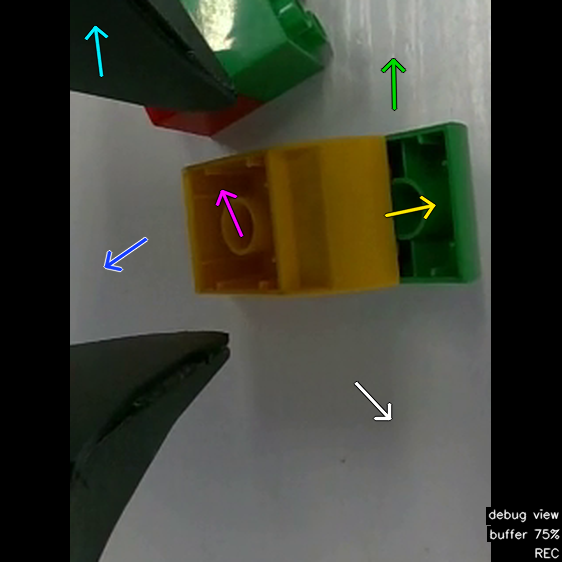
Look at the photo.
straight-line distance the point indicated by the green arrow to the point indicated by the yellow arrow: 0.053 m
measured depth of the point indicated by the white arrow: 0.183 m
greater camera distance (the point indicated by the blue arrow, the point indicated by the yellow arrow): The point indicated by the blue arrow
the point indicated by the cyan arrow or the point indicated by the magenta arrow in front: The point indicated by the cyan arrow
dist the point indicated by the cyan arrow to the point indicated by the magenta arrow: 0.070 m
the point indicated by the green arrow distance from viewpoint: 0.172 m
